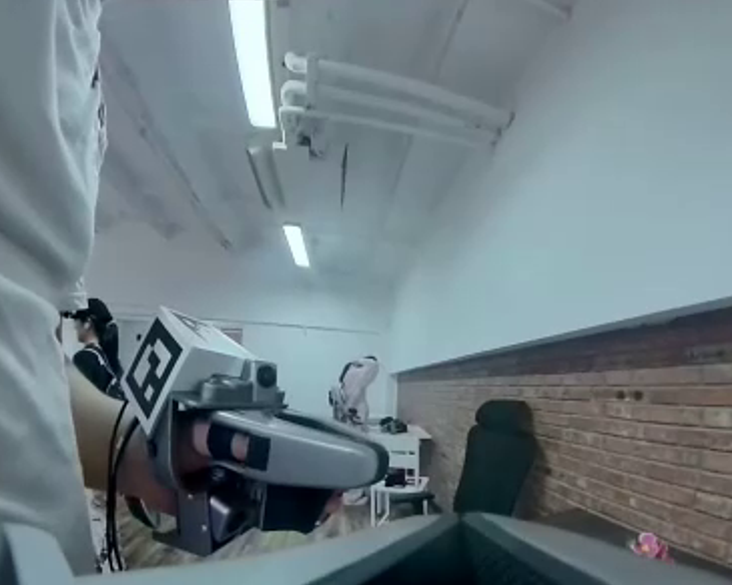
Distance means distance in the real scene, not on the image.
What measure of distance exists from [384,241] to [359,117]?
7.939 ft

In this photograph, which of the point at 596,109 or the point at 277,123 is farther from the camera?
the point at 277,123

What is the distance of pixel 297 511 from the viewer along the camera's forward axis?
0.615 feet

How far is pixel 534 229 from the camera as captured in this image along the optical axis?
125.0 cm

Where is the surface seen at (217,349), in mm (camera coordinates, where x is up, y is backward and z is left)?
(-37, -219, 108)

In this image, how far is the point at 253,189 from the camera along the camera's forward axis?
4024mm

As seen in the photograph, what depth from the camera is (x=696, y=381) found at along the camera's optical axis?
46.0cm

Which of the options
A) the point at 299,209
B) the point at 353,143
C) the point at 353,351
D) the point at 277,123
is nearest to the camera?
the point at 277,123

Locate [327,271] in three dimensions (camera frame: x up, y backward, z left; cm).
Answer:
(36.6, -546.0, 65.5)

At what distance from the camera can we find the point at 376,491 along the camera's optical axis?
202.4 centimetres

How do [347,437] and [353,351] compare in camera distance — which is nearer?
[347,437]

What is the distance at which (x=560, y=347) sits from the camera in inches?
43.15

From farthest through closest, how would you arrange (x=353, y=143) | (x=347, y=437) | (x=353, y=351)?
(x=353, y=351) > (x=353, y=143) > (x=347, y=437)

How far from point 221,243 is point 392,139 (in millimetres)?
3973

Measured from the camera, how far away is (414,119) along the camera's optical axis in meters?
1.933

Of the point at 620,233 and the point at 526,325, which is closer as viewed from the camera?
the point at 620,233

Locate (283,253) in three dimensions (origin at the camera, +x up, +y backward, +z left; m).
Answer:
(0.692, -5.547, 1.428)

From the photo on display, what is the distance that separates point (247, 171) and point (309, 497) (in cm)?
407.6

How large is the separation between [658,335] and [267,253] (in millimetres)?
5622

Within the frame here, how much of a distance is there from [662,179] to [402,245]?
372.1 cm

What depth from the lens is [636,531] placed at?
0.475 metres

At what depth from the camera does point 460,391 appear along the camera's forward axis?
86.29 inches

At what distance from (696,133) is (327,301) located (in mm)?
5128
